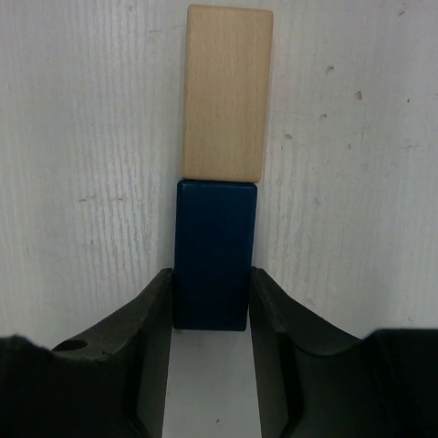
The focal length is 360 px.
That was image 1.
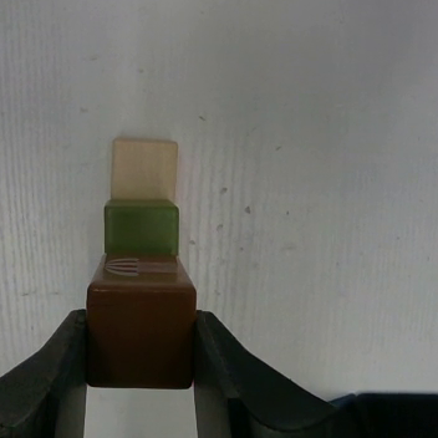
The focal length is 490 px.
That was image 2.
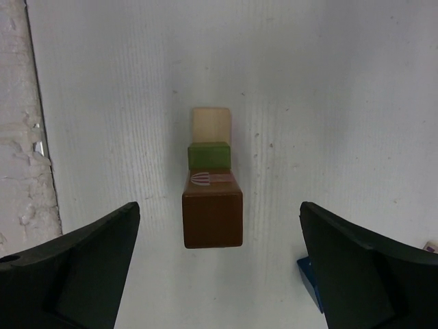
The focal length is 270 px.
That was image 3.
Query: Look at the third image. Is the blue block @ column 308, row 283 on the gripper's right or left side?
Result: right
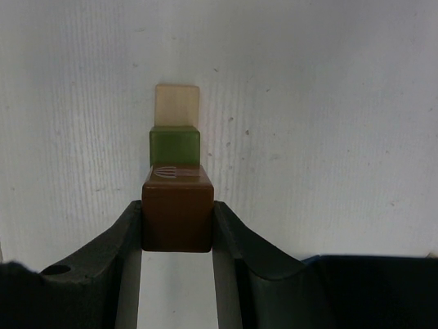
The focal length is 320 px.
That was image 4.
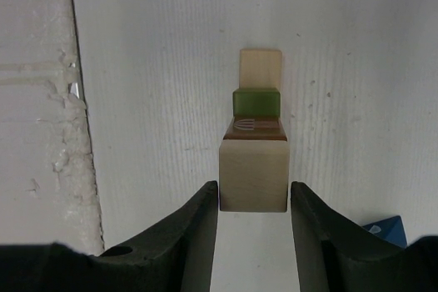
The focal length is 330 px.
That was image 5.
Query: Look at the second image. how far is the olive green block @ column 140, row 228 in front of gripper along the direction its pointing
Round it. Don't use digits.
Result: five centimetres
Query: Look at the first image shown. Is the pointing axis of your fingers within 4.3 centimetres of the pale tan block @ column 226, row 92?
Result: nope
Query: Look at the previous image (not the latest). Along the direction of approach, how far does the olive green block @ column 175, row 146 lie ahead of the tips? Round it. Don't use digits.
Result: five centimetres
